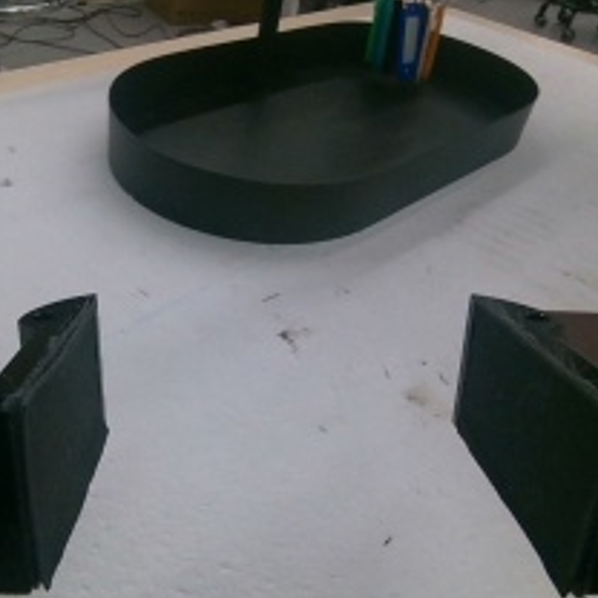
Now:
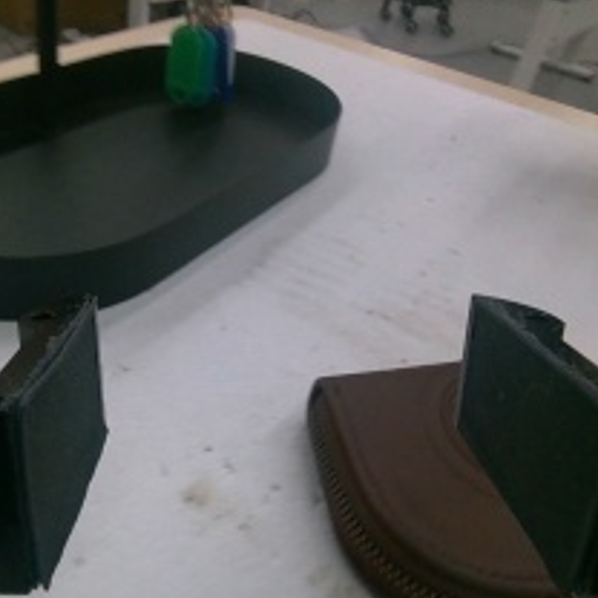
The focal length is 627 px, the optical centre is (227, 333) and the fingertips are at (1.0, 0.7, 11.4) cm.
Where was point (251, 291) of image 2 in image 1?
[452, 243]
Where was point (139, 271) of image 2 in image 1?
[357, 212]
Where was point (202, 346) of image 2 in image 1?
[412, 282]
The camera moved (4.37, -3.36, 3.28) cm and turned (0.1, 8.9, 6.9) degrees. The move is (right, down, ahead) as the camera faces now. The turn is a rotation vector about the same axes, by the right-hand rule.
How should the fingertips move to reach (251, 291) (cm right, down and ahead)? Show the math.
In image 1: (452, 243)
Lens distortion: small
Corrected for the turn = (452, 243) rotated by (-0.1, -8.9, -6.9) degrees = (336, 228)
Shift in x = 336 − 251 = 85 px
Pixels from centre = 336 − 227 = 109 px
Depth = (focal length × move right − pixels from centre × move ahead) / shift = (627 × 4.37 − 109 × 3.28) / 85 = (2739.99 − 357.52) / 85 = 2382.47 / 85 = 28.0 cm
Right of the camera = (x − centre x) × depth / focal length = (251 − 227) × 28.0 / 627 = 1.1 cm
Down from the camera = (y − centre y) × depth / focal length = (291 − 333) × 28.0 / 627 = -1.9 cm
From the fingertips = (right, down, depth) − fingertips = (1.1, -1.9, 28.0) − (1.0, 0.7, 11.4) = (0.1, -2.6, 16.6) cm
If I closed now, would that point be between the fingertips? no
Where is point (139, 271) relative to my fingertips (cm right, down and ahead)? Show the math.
In image 1: (357, 212)
Lens distortion: small
Corrected for the turn = (357, 212) rotated by (-0.1, -8.9, -6.9) degrees = (243, 207)
Shift in x = 243 − 139 = 104 px
Pixels from centre = 243 − 227 = 16 px
Depth = (focal length × move right − pixels from centre × move ahead) / shift = (627 × 4.37 − 16 × 3.28) / 104 = (2739.99 − 52.48) / 104 = 2687.51 / 104 = 25.8 cm
Right of the camera = (x − centre x) × depth / focal length = (139 − 227) × 25.8 / 627 = -3.6 cm
Down from the camera = (y − centre y) × depth / focal length = (271 − 333) × 25.8 / 627 = -2.6 cm
From the fingertips = (right, down, depth) − fingertips = (-3.6, -2.6, 25.8) − (1.0, 0.7, 11.4) = (-4.6, -3.3, 14.4) cm
If I closed now, would that point be between the fingertips? no
